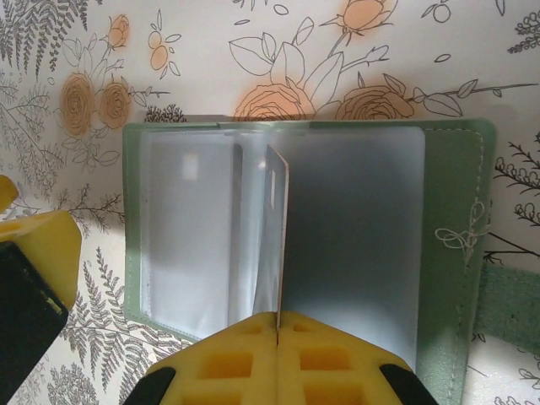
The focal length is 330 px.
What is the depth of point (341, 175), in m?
0.11
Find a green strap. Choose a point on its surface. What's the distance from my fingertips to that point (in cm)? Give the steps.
Where the fingertips would meet: pixel (276, 327), depth ≈ 9.3 cm
Green strap: pixel (509, 299), depth ≈ 9.5 cm
Forward = object depth - fingertip depth = 9.5 - 9.3 = 0.2 cm
Right of the fingertips ≈ 6.8 cm
Down from the fingertips ≈ -0.7 cm
Total distance = √(forward² + right² + down²) = √(0.2² + 6.8² + (-0.7)²) = 6.8 cm
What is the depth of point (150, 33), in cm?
16.8
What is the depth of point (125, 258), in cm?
17.6
